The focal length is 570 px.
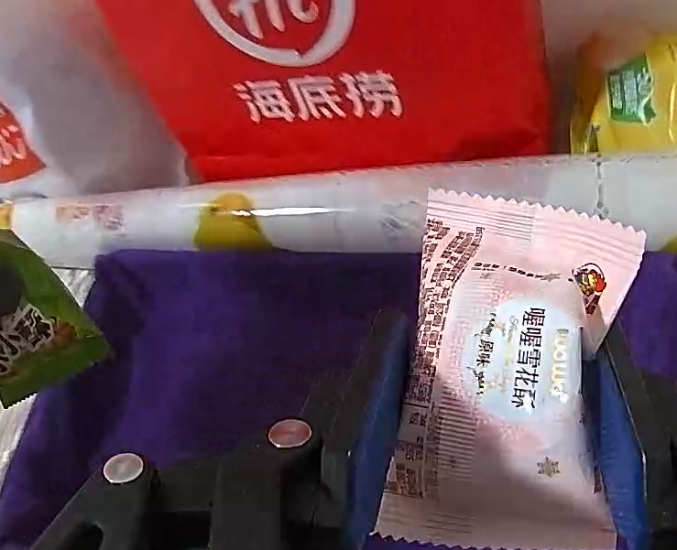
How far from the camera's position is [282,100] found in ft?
0.956

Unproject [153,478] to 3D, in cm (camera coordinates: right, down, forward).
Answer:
(-2.9, 3.0, 7.8)

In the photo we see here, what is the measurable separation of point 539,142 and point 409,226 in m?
0.084

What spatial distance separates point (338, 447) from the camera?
80 millimetres

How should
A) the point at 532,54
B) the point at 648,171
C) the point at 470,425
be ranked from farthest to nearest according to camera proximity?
the point at 532,54 > the point at 648,171 > the point at 470,425

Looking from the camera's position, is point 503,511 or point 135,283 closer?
point 503,511

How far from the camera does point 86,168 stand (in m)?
0.359

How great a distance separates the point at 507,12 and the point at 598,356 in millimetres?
171

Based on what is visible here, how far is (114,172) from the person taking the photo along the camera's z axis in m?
0.367

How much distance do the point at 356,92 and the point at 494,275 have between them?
0.182 m

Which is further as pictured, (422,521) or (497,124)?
(497,124)

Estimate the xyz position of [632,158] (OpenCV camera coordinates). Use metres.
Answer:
(0.128, -0.050, 0.219)

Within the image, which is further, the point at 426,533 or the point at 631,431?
the point at 426,533

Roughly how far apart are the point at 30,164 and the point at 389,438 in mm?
362

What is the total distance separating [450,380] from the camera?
111 millimetres

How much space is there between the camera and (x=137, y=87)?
0.347 m

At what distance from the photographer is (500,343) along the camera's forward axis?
0.107 meters

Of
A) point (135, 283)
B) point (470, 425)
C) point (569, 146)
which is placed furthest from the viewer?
point (135, 283)

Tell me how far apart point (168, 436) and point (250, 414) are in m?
0.054

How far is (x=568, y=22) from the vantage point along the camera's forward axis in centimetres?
31.6

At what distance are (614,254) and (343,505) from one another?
7.2 cm

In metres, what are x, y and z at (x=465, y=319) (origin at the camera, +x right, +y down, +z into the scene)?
(0.025, 0.009, 0.111)

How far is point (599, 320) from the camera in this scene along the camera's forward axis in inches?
3.99
